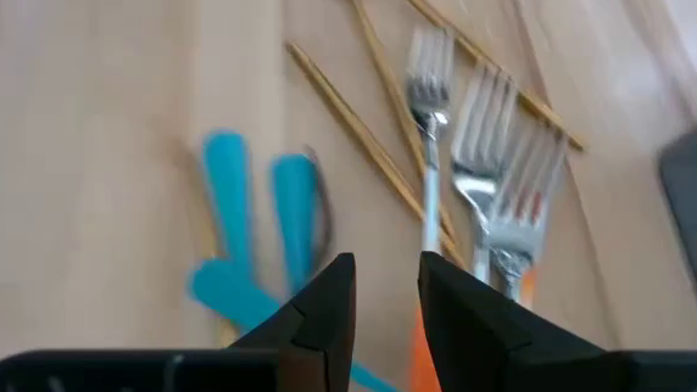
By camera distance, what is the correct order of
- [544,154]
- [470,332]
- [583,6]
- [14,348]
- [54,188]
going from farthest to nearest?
[583,6] > [544,154] > [54,188] > [14,348] > [470,332]

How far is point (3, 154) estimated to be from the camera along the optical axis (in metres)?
0.178

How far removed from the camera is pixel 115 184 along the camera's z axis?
0.580 feet

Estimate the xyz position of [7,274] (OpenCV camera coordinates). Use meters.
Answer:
(-0.138, 0.032, 0.161)

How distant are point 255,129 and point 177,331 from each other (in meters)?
0.095

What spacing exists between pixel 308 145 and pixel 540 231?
0.379 feet

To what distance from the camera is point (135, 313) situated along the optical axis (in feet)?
0.521

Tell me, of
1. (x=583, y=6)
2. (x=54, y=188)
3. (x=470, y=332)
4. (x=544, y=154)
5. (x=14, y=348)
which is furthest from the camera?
(x=583, y=6)

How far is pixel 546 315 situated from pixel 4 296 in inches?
8.85

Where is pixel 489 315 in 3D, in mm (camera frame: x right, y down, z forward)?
(25, 21, 69)

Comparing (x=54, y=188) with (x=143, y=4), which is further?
(x=143, y=4)

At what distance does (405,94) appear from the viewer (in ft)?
0.665

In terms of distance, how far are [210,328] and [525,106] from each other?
18.5 cm

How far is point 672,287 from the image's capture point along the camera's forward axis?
0.583ft

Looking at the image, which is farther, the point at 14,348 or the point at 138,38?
the point at 138,38

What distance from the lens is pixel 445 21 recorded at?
22.0cm

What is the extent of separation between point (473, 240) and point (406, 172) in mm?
44

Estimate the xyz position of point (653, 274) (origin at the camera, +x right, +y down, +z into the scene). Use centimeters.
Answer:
(14.2, 3.7, 17.9)

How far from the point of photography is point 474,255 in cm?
17.7

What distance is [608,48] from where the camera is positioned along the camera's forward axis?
222 millimetres

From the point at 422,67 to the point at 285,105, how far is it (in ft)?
0.246

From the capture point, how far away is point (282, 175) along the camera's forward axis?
0.590 feet

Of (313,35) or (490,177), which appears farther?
(313,35)
